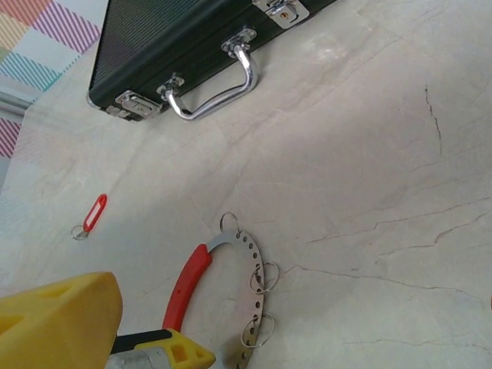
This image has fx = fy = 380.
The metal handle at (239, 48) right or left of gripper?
left
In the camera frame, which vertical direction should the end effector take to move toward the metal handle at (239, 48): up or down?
up
